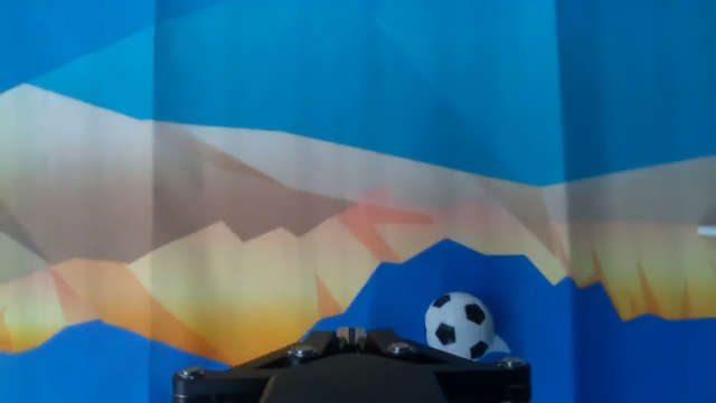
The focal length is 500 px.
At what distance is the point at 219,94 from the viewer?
11.42 inches

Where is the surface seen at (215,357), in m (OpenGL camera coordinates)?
(-0.081, -0.089, -0.281)

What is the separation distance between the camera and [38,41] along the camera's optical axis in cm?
29.5

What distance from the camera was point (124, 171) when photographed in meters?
0.289

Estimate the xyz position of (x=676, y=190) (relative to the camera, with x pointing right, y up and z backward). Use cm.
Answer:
(17.2, 0.3, -27.8)

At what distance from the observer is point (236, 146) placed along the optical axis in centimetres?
28.8

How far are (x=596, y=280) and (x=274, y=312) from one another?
178mm

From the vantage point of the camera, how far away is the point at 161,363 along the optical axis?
28.2 centimetres

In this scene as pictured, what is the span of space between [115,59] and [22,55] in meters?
0.056

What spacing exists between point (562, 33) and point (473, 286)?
150mm

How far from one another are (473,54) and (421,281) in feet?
0.431

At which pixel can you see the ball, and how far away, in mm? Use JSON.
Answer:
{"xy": [459, 325], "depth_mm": 247}

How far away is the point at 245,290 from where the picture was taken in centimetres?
28.3

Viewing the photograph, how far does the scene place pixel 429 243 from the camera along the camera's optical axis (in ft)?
0.924

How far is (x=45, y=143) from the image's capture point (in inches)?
11.49
